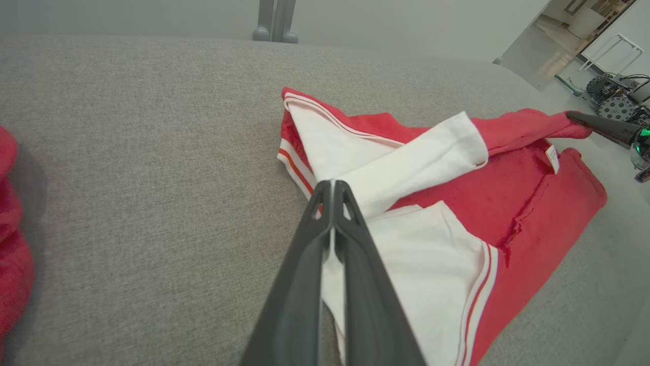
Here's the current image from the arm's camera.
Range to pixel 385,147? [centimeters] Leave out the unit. 20.3
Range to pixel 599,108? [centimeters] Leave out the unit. 181.4
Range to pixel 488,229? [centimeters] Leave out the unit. 22.6
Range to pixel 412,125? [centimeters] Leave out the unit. 27.9
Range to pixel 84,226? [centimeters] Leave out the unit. 13.5
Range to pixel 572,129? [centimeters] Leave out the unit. 32.5
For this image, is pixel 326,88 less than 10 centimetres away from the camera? No
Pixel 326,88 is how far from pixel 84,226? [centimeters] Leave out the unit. 23.4
